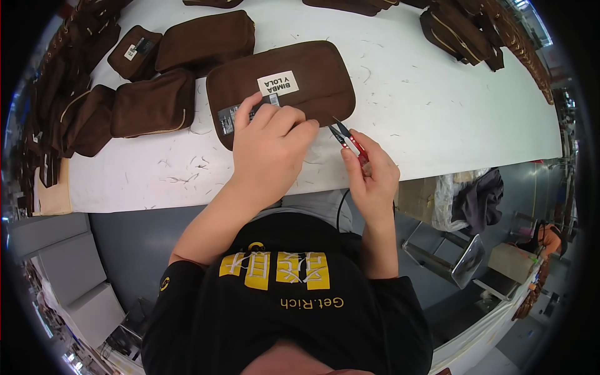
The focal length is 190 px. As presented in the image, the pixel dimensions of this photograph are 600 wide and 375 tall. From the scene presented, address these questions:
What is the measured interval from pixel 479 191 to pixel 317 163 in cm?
66.5

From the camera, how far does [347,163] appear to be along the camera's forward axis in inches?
9.83

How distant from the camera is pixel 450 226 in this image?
460mm

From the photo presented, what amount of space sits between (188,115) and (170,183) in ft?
0.44

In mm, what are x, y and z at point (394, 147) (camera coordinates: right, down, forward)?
(186, -75, 332)

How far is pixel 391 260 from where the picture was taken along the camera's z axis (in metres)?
0.32

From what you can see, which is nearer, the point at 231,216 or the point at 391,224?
the point at 231,216

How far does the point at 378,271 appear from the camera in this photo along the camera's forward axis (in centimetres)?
30.9

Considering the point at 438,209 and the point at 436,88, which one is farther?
the point at 438,209

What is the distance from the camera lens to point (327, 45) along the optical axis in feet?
0.72

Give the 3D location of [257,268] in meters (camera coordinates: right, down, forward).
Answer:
(-0.055, 0.114, 0.247)

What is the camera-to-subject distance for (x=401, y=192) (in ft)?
2.45

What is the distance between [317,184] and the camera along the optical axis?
1.075ft

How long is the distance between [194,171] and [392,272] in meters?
0.43

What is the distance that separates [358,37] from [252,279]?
49.7 cm

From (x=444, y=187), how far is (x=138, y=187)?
0.81 m

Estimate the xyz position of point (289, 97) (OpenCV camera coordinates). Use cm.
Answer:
(-1.0, -11.7, 23.6)

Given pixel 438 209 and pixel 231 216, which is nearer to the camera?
pixel 231 216

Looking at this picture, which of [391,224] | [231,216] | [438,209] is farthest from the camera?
[438,209]

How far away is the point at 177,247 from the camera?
281 mm

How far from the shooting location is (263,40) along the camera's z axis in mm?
305

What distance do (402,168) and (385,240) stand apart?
0.486 ft

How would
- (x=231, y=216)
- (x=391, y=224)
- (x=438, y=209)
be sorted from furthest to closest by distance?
(x=438, y=209), (x=391, y=224), (x=231, y=216)
